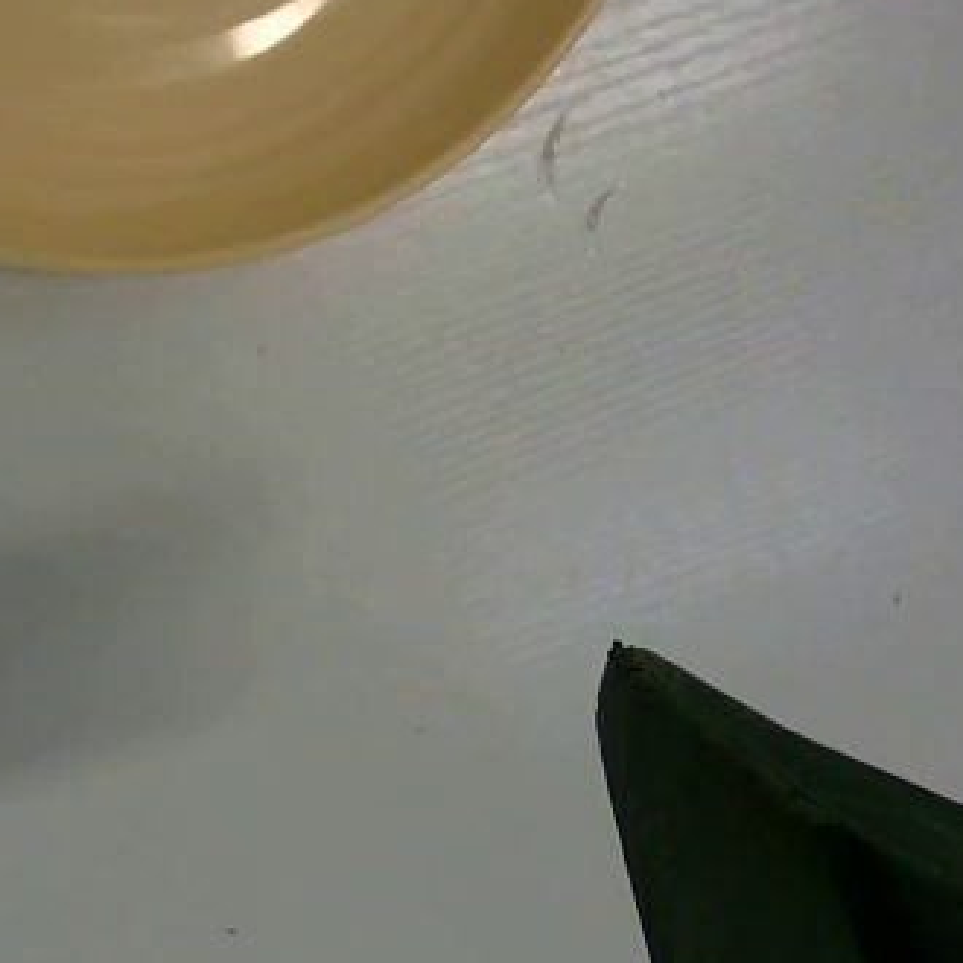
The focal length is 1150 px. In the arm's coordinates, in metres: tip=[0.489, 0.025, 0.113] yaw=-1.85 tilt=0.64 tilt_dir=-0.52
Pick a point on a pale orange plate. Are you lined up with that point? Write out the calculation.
Pale orange plate: at (80, 48)
Going straight down, the gripper lands at: (200, 508)
Error right in the picture ≈ -0.019 m
Error up in the picture ≈ 0.088 m
Picture right, in the arm's axes = (cos(yaw), sin(yaw)) = (cos(-1.85), sin(-1.85)) = (-0.276, -0.961)
Picture up, in the arm's axes = (-sin(yaw), cos(yaw)) = (0.961, -0.276)
Move = error right × picture right + error up × picture up = -0.019 × (-0.276, -0.961) + 0.088 × (0.961, -0.276) = (0.090, -0.006) m
Target = tip + move = (0.489, 0.025) + (0.090, -0.006) = (0.579, 0.019) m
Distance to move = √(0.090² + (-0.006)²) = 0.090 m
Lined up (within 0.02 m)? 0.090 ≥ 0.02, so no
